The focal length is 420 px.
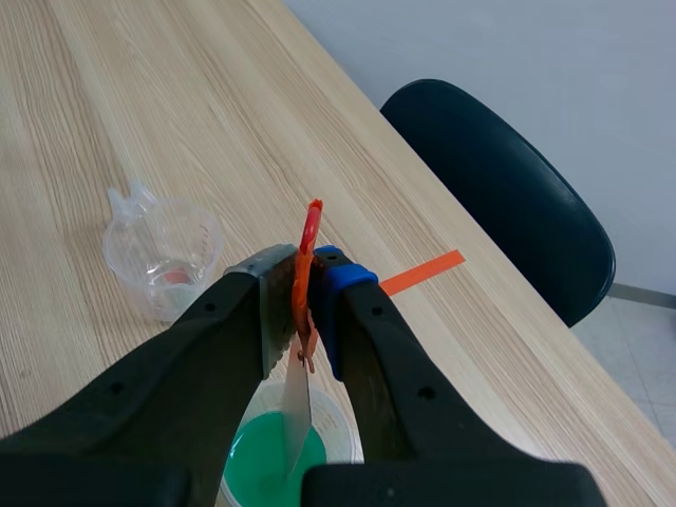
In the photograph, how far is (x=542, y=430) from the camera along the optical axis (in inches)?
16.95

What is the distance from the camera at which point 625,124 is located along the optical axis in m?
0.981

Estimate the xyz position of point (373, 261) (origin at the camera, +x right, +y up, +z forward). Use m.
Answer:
(0.035, -0.012, 0.501)

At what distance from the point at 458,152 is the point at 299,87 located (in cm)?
27.4

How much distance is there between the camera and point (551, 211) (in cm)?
55.5

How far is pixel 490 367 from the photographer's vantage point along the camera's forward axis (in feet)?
1.503

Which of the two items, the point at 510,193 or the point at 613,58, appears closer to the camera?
the point at 510,193

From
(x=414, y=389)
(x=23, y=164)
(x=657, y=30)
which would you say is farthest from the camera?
(x=657, y=30)

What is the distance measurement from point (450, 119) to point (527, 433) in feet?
1.446

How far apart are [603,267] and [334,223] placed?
338 millimetres

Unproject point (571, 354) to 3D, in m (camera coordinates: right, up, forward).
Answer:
(0.275, -0.124, 0.495)

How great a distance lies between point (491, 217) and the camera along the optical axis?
0.601m

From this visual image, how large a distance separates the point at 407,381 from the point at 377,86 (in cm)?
96.2

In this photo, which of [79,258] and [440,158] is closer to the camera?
[79,258]

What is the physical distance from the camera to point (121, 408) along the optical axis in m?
0.059

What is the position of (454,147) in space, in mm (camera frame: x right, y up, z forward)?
(168, 159, 627)

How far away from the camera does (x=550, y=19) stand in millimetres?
809

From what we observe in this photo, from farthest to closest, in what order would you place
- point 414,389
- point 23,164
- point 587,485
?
point 23,164 > point 414,389 > point 587,485

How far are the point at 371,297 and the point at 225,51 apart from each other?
695mm

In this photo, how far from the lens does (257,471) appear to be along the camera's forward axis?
0.321 meters

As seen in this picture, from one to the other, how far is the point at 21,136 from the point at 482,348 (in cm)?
58.7

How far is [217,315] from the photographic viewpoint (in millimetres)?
85

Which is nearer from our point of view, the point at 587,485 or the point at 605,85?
the point at 587,485
